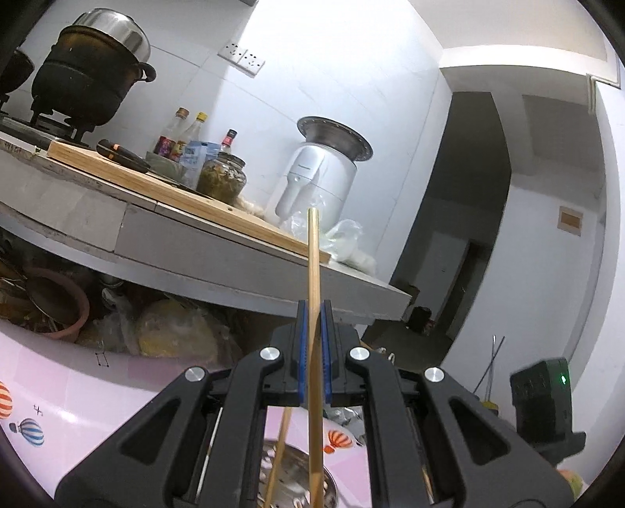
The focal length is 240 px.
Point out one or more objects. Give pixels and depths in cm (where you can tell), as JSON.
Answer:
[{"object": "cutting board", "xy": [156, 183], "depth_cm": 21.5}, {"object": "black pot", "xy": [89, 77]}, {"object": "white appliance", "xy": [317, 179], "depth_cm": 66.1}, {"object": "wooden chopstick", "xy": [313, 258], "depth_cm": 14.6}, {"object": "grey counter", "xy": [194, 249], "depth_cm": 25.0}]

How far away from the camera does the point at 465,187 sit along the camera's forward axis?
385.2 centimetres

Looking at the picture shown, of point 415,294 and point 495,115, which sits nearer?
point 495,115

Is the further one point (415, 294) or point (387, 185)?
point (415, 294)

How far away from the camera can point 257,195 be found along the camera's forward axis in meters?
0.855

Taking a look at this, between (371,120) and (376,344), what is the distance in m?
2.423

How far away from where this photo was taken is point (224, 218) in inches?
10.83

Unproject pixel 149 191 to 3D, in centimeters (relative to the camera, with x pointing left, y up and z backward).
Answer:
(17.6, 6.6, -21.1)

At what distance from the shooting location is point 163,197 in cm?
22.3

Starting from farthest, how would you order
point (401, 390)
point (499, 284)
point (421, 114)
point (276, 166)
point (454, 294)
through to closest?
point (454, 294) > point (499, 284) > point (421, 114) > point (276, 166) > point (401, 390)

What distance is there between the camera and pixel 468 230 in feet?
13.320

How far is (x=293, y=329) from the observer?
0.102 m

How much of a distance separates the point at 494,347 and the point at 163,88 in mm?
2904

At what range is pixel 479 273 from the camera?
12.676 feet

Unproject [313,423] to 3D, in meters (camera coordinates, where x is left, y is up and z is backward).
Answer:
(0.000, -0.083, -0.097)

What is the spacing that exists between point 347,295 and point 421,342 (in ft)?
12.020

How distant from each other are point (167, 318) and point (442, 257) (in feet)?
16.076

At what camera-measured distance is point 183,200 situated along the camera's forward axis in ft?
0.786
